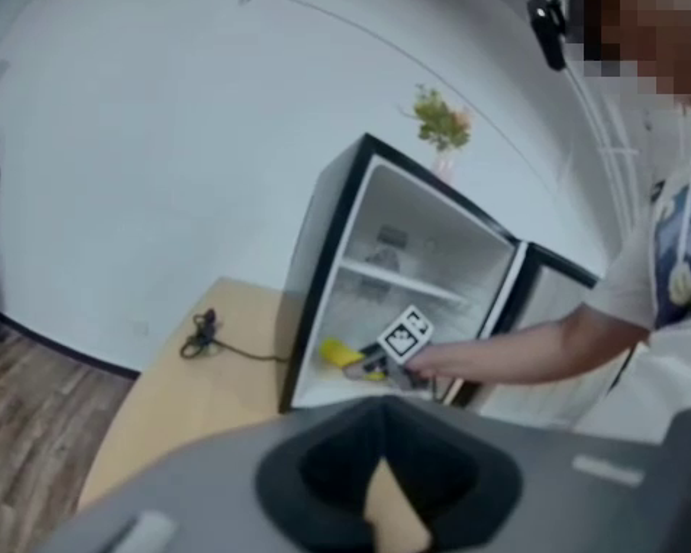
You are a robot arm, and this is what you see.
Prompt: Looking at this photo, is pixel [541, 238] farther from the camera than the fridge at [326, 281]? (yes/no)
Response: Yes.

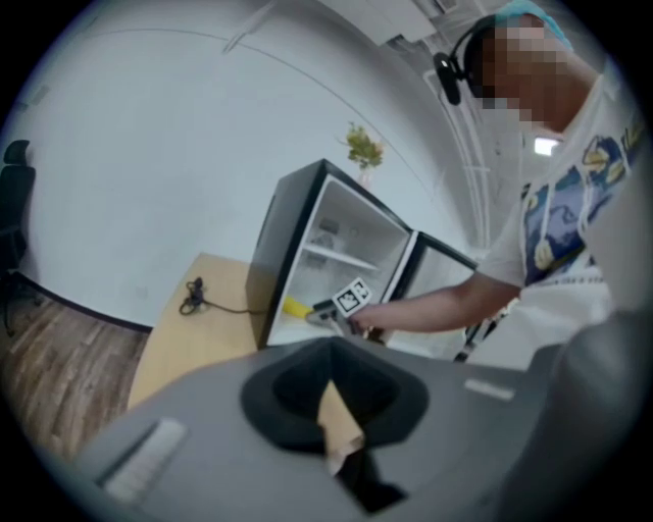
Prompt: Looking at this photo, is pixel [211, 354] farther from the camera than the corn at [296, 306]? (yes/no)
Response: No.

